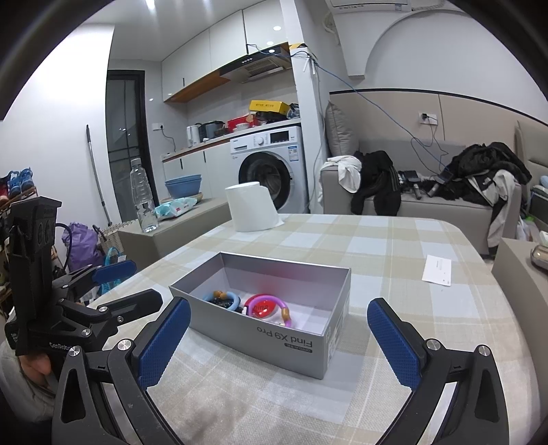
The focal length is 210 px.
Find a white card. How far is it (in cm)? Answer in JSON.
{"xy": [437, 269], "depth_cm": 26.9}
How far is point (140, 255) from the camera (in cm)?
56.9
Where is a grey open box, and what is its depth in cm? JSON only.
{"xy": [274, 346], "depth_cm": 16.1}
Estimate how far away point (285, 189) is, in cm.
145.3
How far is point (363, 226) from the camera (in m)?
0.487
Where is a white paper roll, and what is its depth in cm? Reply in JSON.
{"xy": [253, 207], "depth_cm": 53.9}
